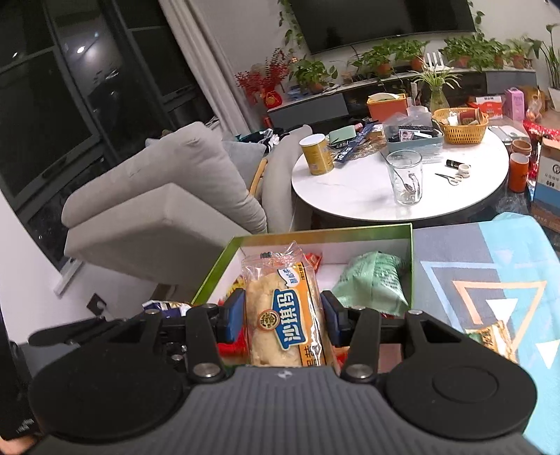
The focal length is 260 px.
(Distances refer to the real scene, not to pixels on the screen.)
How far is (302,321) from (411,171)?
0.495 m

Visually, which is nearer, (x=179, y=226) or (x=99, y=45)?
(x=179, y=226)

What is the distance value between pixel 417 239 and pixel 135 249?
56.7 centimetres

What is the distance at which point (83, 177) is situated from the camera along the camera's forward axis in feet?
3.290

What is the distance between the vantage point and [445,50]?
4.883 feet

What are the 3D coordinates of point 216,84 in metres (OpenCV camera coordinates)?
(-0.561, -1.248, 1.885)

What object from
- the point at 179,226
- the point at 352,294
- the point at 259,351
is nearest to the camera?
the point at 259,351

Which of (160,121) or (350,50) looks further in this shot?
(350,50)

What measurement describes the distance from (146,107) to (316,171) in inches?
55.37

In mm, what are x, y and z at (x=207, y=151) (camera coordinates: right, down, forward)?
(-151, -162, 488)

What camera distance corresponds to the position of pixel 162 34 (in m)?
1.502

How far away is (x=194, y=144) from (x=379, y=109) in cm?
82.5

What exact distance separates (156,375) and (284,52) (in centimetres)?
244.4

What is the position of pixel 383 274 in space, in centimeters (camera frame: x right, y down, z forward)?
(10.1, 4.2, 24.5)

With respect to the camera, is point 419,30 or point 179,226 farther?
point 419,30

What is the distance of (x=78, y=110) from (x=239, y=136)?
139.5cm

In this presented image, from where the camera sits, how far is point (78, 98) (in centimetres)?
92.2

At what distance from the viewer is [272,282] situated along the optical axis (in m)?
0.131

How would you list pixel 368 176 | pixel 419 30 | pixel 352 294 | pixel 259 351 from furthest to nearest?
pixel 419 30, pixel 368 176, pixel 352 294, pixel 259 351

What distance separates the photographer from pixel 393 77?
1.705m

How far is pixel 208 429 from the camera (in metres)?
0.037

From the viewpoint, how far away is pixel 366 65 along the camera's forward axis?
1.764m

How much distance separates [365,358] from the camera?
6.1 centimetres
